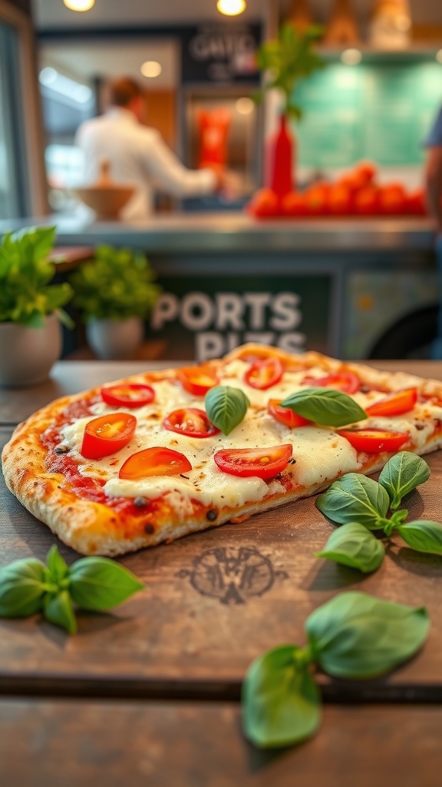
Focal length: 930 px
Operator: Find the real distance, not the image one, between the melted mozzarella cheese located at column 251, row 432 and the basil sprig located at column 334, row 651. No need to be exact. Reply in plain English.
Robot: From the melted mozzarella cheese located at column 251, row 432 to the basil sprig located at column 334, row 651 it is 142 mm.
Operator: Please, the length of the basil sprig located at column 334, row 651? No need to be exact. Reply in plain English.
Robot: At its longest, the basil sprig located at column 334, row 651 measures roughly 96 mm.
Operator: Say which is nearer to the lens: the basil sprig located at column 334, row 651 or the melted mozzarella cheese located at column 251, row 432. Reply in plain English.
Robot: When the basil sprig located at column 334, row 651 and the melted mozzarella cheese located at column 251, row 432 are compared by distance to the camera, the closer is the basil sprig.
